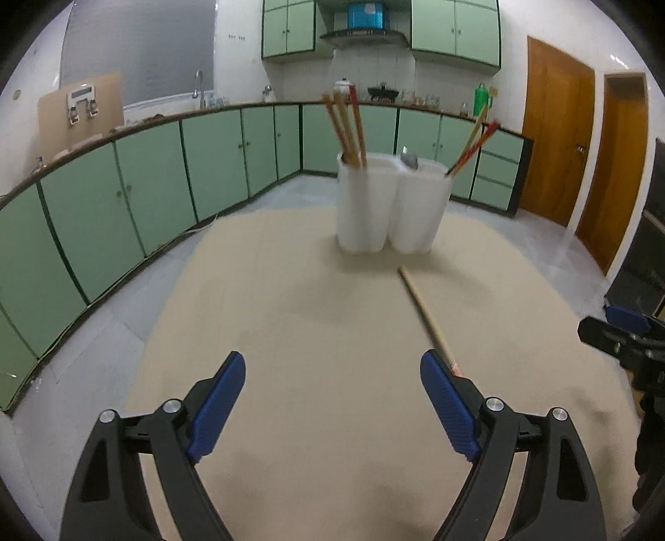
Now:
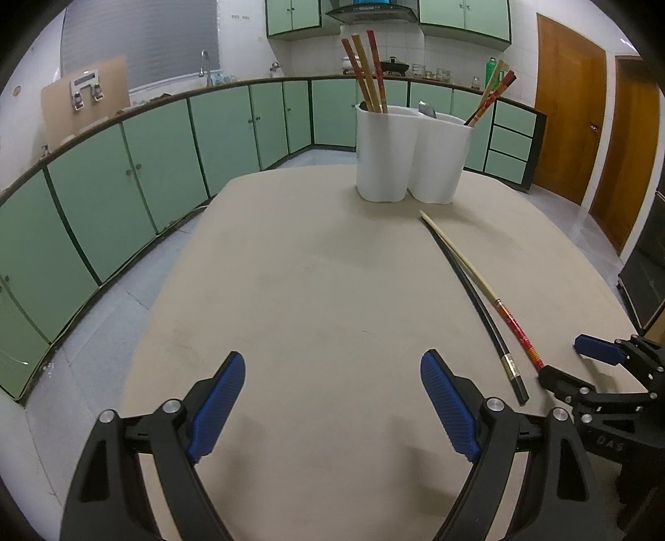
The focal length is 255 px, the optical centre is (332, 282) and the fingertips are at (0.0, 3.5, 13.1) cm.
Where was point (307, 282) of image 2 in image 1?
[285, 342]
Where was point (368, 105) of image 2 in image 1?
[348, 160]
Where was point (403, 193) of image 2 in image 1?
[382, 243]
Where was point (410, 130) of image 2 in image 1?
[389, 185]
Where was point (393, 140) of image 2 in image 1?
[372, 195]
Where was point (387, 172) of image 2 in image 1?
[365, 225]
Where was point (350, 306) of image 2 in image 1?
[324, 367]
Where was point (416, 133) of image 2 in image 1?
[395, 188]
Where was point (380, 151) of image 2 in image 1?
[359, 206]
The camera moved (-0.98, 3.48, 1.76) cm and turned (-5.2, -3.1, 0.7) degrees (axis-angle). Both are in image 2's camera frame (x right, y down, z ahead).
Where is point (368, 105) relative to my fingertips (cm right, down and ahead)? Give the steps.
Same point in image 1: (348, 160)
Lens distortion: too large to triangulate
Estimated depth ≈ 22.5 cm
Right of the camera ≈ 3.9 cm
Down from the camera ≈ -19.1 cm
Offset = (right, down, depth) − fingertips = (3.9, -19.1, 22.5) − (0.0, 3.5, 13.1) = (3.9, -22.6, 9.4) cm
Between the fingers? no
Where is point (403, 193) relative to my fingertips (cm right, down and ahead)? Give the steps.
Same point in image 1: (382, 243)
Lens distortion: too large to triangulate
Estimated depth ≈ 32.0 cm
Right of the camera ≈ 9.7 cm
Down from the camera ≈ -12.1 cm
Offset = (right, down, depth) − fingertips = (9.7, -12.1, 32.0) − (0.0, 3.5, 13.1) = (9.7, -15.6, 18.9) cm
Between the fingers? no
